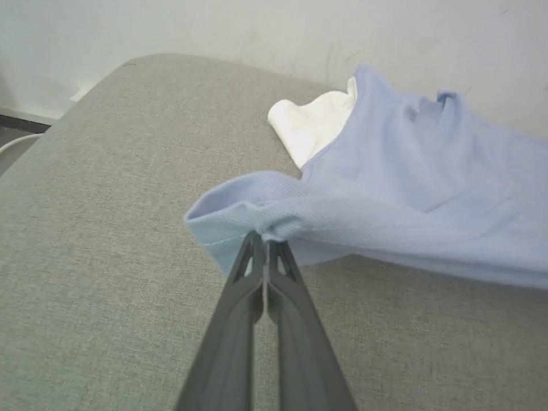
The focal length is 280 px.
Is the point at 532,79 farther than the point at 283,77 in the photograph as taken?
Yes

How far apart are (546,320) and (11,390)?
34.8cm

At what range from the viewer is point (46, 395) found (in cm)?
14.2

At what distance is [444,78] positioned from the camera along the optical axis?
0.500m

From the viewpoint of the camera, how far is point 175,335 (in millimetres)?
164

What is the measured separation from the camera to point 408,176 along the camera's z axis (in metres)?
0.248

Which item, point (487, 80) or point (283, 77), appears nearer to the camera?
point (283, 77)

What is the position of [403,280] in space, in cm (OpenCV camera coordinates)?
(9.5, 5.5, 20.5)

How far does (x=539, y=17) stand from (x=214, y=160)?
21.51 inches

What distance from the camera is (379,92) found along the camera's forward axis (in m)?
0.329

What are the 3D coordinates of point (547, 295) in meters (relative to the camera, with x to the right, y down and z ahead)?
(0.215, 0.071, 0.213)

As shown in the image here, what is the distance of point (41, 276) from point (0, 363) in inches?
1.99

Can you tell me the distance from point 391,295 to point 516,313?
3.85 inches

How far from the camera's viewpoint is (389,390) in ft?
0.551

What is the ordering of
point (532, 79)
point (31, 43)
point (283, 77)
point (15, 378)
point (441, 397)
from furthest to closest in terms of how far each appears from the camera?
point (31, 43) > point (532, 79) > point (283, 77) > point (441, 397) > point (15, 378)

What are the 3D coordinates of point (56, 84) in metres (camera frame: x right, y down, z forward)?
(-0.529, -0.294, 0.656)

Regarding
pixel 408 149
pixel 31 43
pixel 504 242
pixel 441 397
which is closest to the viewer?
pixel 441 397

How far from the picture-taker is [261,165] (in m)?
0.251

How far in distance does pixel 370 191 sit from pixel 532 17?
0.456 metres

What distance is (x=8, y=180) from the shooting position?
0.742 feet

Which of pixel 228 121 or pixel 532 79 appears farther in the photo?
pixel 532 79

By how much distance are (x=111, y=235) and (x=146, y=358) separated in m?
0.088

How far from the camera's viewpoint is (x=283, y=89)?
36.2 cm
